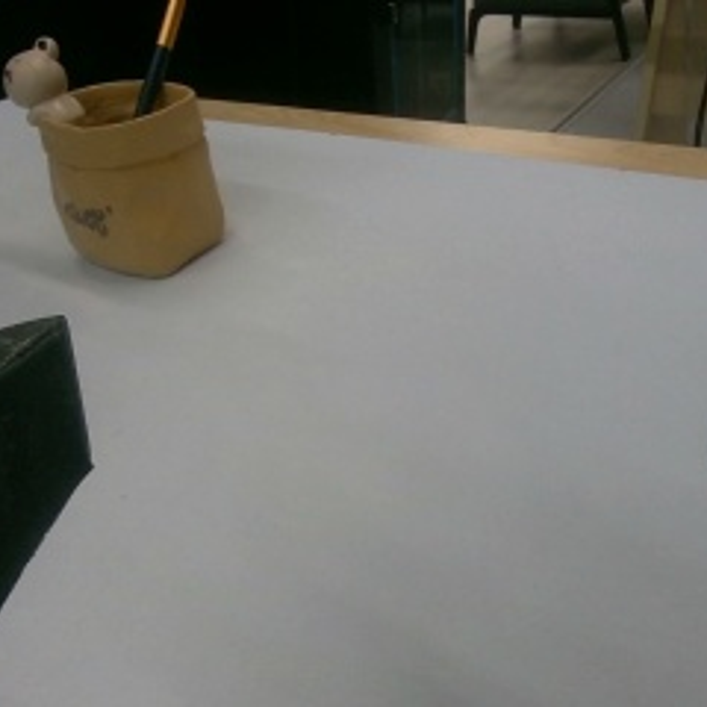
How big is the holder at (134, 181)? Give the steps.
Actual size: about 7.9 cm
Edges: (53, 198), (211, 162)
Size in pixels = sqrt((211 - 53)^2 + (198 - 162)^2) = 162 px
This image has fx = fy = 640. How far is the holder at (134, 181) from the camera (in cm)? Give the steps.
Distance = focal length * actual size / size in pixels = 640 * 7.9 / 162 = 31.2 cm
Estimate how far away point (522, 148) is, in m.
0.452
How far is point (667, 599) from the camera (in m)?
0.159
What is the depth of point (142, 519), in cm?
19.9
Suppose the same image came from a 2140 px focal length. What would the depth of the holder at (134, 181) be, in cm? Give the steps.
Distance = focal length * actual size / size in pixels = 2140 * 7.9 / 162 = 104.4 cm
